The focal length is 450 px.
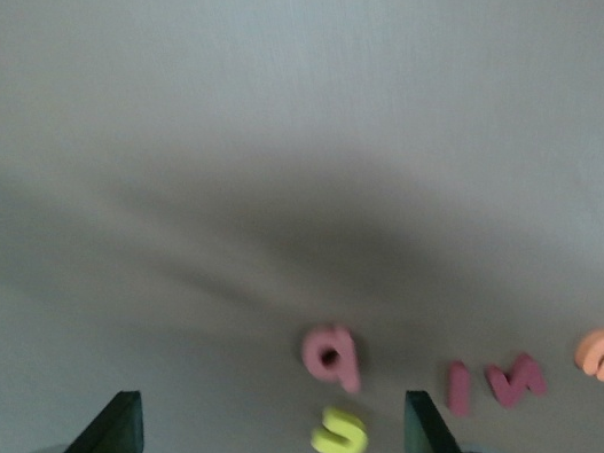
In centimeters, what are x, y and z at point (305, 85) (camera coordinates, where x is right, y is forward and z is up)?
(0.2, 19.0, 6.0)

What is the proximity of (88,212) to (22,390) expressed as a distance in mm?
110

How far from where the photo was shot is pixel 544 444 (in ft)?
0.781

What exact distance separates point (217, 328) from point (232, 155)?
0.285 ft

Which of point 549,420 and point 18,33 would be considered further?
point 549,420

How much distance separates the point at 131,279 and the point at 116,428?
0.098m

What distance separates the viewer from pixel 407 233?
0.207 metres

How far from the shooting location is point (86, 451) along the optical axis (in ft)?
0.372

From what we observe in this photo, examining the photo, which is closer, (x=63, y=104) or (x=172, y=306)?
(x=63, y=104)

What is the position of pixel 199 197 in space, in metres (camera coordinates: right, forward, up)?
(-0.047, 0.204, 0.013)

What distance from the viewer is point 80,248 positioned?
8.34 inches

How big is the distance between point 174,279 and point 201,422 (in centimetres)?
8.4

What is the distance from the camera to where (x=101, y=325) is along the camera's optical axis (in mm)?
223

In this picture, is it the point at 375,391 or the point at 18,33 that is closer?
the point at 18,33

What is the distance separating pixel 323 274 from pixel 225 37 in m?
0.114

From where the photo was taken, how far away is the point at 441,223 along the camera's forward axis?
0.205 metres

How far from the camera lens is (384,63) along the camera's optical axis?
0.614ft

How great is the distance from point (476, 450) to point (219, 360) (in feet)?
0.487

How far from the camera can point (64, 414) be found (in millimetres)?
238

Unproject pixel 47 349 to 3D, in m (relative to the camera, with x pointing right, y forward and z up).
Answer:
(-0.131, 0.227, -0.063)

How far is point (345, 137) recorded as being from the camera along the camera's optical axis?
19.5cm
